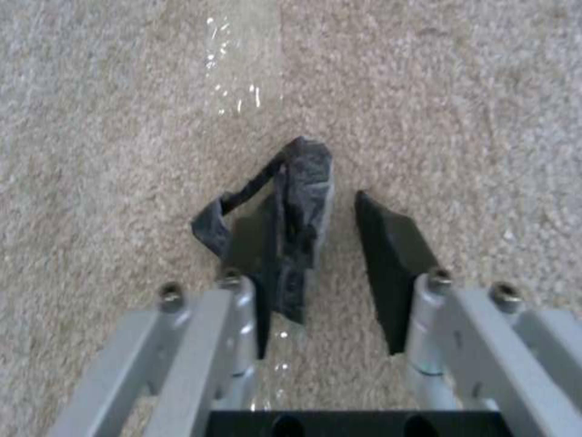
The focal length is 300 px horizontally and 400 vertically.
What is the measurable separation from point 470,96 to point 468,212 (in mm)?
41

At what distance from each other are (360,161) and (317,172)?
2.5 centimetres

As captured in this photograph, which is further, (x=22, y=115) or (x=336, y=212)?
(x=22, y=115)

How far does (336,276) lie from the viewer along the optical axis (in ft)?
0.412

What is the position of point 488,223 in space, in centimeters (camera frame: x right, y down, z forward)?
(8.0, 0.1, 12.0)

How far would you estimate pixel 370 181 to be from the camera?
0.132m

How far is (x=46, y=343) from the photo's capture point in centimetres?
14.3

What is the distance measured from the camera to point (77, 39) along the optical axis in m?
0.185

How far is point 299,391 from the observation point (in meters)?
0.119

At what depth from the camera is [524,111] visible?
0.126m

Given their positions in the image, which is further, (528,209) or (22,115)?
(22,115)

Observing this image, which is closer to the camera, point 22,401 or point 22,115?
point 22,401

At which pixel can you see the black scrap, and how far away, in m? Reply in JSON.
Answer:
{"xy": [284, 231], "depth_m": 0.118}

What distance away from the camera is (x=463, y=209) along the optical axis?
122 mm

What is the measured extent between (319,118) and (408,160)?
0.143ft

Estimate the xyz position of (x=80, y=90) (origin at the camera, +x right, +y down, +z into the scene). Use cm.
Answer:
(-12.6, -5.8, 17.5)

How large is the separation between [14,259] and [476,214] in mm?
228

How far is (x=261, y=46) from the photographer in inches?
6.22
